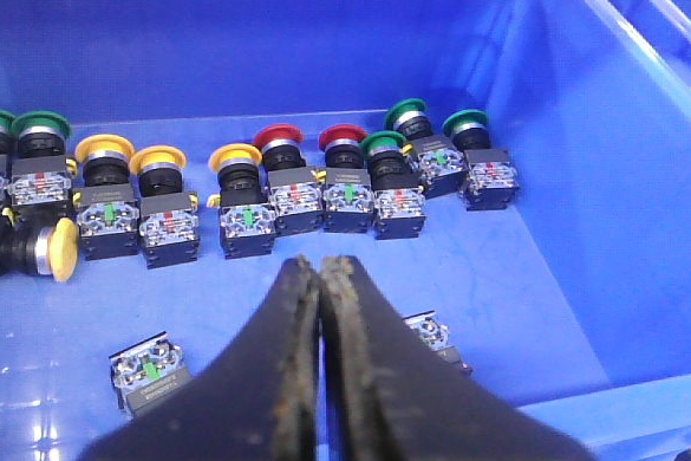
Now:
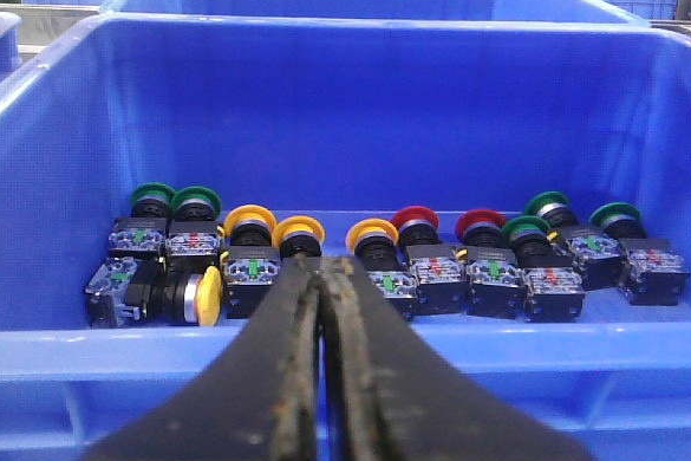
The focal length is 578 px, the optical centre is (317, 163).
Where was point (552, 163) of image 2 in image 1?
[415, 66]
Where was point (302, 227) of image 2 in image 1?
[162, 157]
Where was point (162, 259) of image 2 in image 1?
[6, 210]
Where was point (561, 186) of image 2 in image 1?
[422, 85]
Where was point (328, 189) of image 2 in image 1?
[190, 99]
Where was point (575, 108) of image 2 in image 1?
[441, 15]
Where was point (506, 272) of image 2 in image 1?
[359, 195]
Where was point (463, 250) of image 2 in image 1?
[323, 171]
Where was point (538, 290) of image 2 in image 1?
[386, 214]
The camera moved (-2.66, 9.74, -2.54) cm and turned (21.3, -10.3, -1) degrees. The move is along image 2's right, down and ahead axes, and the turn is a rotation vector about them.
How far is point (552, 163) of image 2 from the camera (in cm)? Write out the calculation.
Match in image 1: (415, 66)
Lens distortion: small
Corrected for the turn = (415, 66) rotated by (-21.3, 10.3, 1) degrees = (529, 287)
Disparity in y = 287 - 163 = 124 px
Pixels from centre = 287 - 163 = 124 px
Depth = (focal length · move down - pixels from centre · move ahead) / disparity = (578 · 9.74 - 124 · (-2.54)) / 124 = (5629.72 - (-314.96)) / 124 = 5944.68 / 124 = 47.9 cm
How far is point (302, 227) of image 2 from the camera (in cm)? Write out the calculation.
Match in image 1: (162, 157)
Lens distortion: small
Corrected for the turn = (162, 157) rotated by (-21.3, 10.3, 1) degrees = (262, 377)
Disparity in y = 377 - 227 = 150 px
Pixels from centre = 377 - 163 = 214 px
Depth = (focal length · move down - pixels from centre · move ahead) / disparity = (578 · 9.74 - 214 · (-2.54)) / 150 = (5629.72 - (-543.56)) / 150 = 6173.28 / 150 = 41.2 cm
